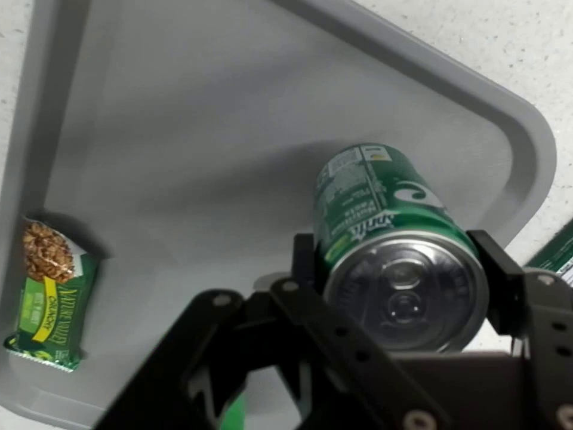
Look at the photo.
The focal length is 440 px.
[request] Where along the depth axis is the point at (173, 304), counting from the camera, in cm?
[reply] Around 34.1 centimeters.
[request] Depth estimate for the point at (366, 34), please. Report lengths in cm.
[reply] Roughly 22.1 centimeters.
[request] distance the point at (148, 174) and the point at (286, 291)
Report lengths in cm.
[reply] I get 19.5 centimeters.
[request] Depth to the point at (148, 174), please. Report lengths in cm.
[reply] 28.5 centimeters.
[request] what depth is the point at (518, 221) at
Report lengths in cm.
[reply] Looks like 27.2 centimeters.
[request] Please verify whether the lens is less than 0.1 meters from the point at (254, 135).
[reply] no
